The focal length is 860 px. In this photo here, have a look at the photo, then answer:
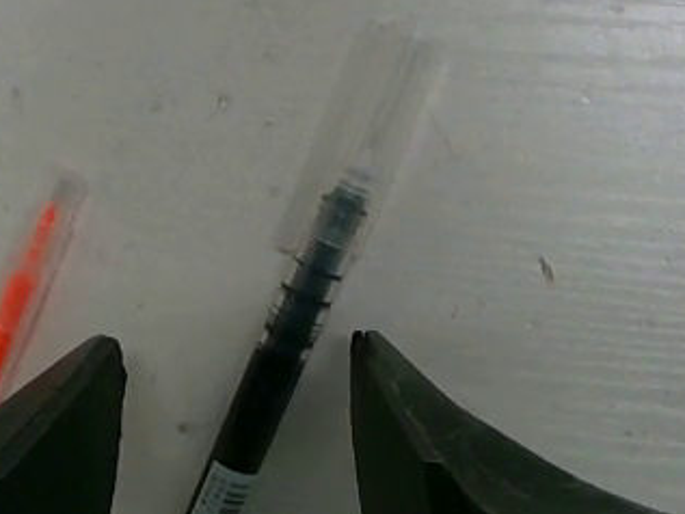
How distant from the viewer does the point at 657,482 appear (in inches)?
5.85

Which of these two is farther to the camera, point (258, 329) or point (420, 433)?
point (258, 329)

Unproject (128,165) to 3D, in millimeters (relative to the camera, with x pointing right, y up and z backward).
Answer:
(-41, 18, -162)

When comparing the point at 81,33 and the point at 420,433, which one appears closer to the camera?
the point at 420,433

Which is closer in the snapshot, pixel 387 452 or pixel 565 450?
pixel 387 452

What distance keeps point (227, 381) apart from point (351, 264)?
3.2 cm

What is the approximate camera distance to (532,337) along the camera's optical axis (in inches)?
5.93

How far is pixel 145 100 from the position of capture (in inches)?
6.31

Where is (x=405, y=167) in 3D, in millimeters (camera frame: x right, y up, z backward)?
(11, 16, -153)

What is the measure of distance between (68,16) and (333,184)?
63 millimetres

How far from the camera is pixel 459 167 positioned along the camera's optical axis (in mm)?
152

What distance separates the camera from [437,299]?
0.502 ft

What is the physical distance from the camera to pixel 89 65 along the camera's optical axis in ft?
0.532

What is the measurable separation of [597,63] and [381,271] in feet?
0.167

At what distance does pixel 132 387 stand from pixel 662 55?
11.2 cm

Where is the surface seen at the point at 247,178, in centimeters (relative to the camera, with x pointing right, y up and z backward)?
(-1.8, 1.5, -15.8)

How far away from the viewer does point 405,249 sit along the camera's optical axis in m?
0.154

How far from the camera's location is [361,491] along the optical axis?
0.443 feet

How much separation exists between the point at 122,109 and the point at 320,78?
0.039 meters

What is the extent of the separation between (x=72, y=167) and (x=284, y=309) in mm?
51

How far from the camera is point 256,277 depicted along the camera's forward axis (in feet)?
0.519
